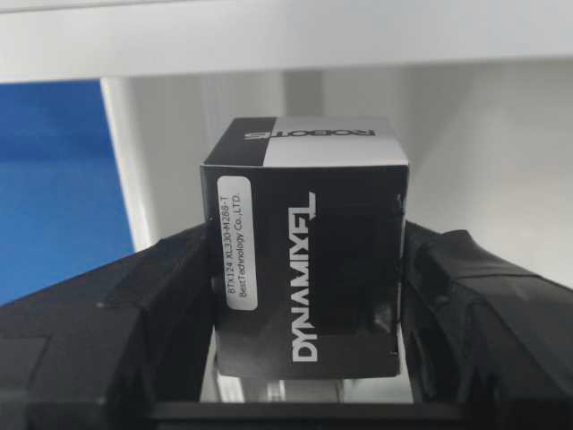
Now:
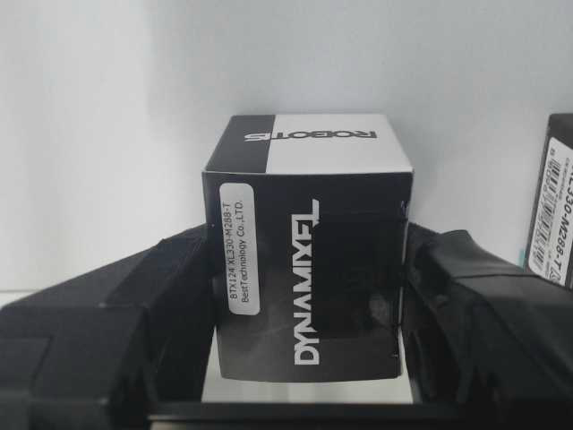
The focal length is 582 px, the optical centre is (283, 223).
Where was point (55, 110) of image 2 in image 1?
out of view
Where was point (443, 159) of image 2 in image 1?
out of view
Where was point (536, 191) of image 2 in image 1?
out of view
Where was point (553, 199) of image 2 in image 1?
out of view
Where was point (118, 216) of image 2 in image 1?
out of view
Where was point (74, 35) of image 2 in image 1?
out of view
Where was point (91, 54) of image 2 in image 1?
out of view
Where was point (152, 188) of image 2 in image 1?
out of view
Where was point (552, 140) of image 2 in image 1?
out of view
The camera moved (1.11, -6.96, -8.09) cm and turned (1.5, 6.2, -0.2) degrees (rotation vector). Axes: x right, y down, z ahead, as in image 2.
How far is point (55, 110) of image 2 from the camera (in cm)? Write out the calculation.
In image 1: out of view, so can't triangulate
Depth by eye ≈ 18.3 cm
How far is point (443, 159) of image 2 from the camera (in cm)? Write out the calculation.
In image 1: out of view, so can't triangulate
Depth by eye ≈ 18.9 cm
